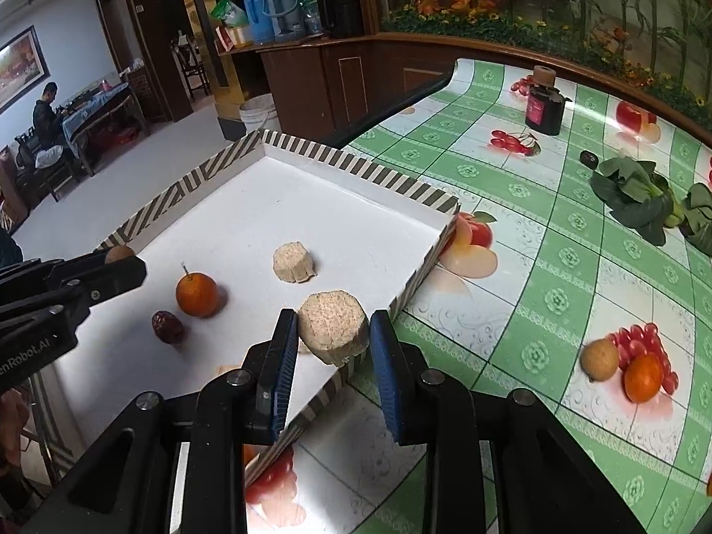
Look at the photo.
For the beige cake-like chunk to reach the green checked cloth at (549, 247), which depth direction relative to the camera is needed: farther or closer? -> farther
Is a gripper opening of 1 cm too small to fit around the beige cake-like chunk? -> yes
right or left: where does the dark red date have to go to get to the beige cake-like chunk? -> right
